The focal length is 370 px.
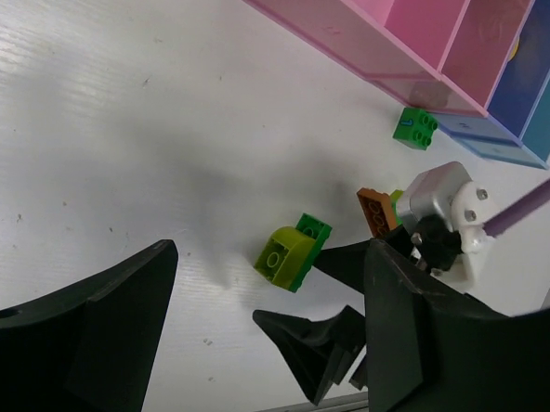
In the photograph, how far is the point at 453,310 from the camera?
73mm

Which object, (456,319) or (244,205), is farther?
(244,205)

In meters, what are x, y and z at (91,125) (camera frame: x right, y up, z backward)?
(-0.111, 0.049, -0.218)

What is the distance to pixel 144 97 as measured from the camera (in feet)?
0.75

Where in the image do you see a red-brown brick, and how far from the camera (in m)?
(378, 211), 0.346 m

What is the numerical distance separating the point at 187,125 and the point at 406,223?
0.16 m

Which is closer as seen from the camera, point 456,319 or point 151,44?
point 456,319

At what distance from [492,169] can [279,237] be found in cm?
33.2

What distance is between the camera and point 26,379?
0.199ft

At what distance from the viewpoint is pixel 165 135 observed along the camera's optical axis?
24.3cm

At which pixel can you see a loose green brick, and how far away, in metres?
[416, 128], 0.344 metres

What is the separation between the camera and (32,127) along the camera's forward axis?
203mm

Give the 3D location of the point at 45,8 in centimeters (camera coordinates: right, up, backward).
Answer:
(-12.2, 10.5, -19.1)

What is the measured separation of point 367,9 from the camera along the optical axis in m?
0.30

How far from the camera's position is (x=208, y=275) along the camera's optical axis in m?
0.29

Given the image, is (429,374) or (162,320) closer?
(429,374)

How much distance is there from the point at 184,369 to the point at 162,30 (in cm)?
26.0

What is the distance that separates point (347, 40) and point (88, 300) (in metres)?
0.24

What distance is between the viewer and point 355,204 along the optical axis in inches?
14.02
